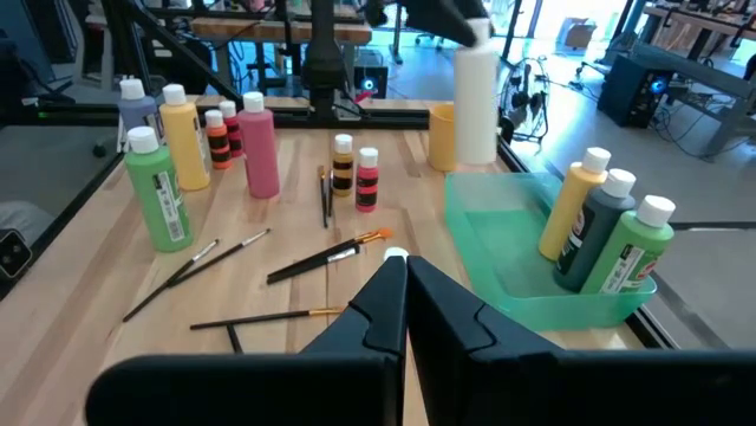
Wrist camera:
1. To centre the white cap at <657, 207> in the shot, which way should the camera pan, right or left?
right
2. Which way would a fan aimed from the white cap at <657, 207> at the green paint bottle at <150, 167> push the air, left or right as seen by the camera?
left
